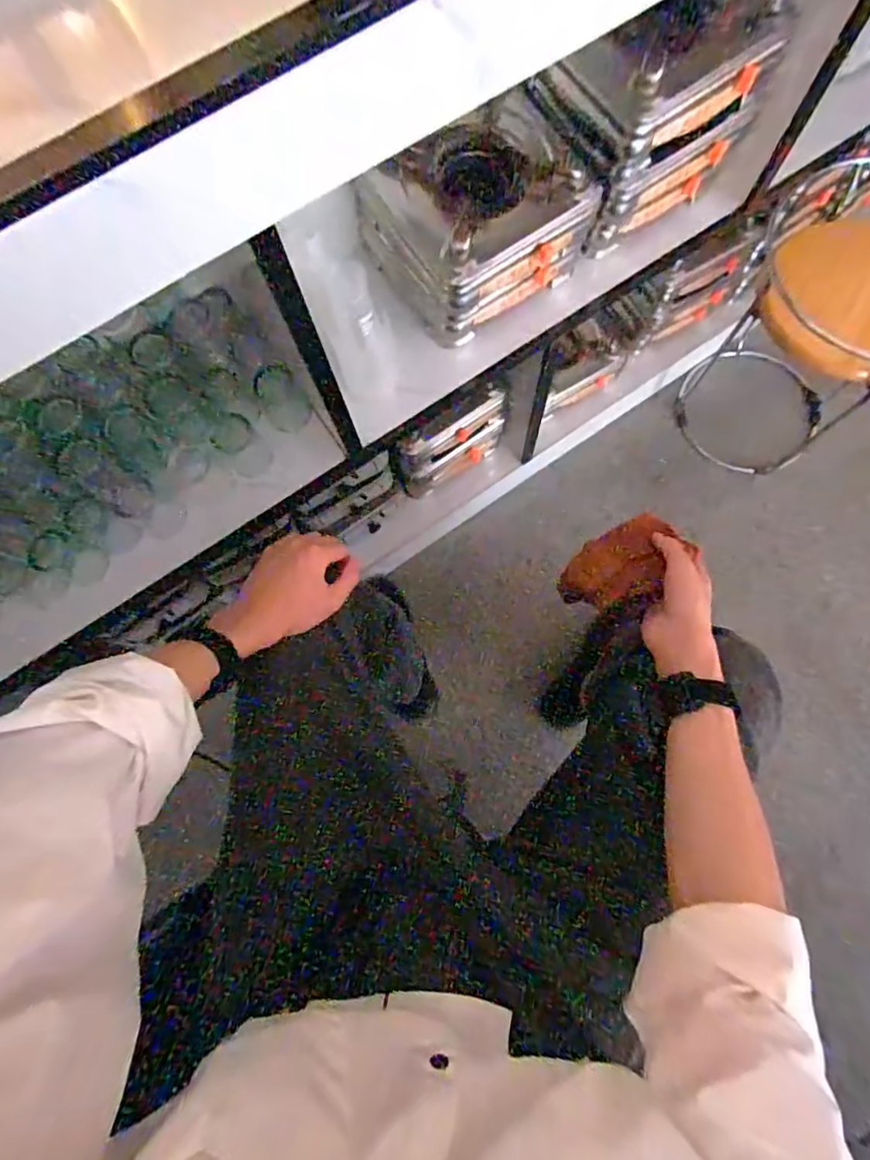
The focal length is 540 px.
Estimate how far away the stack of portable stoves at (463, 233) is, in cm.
64.0
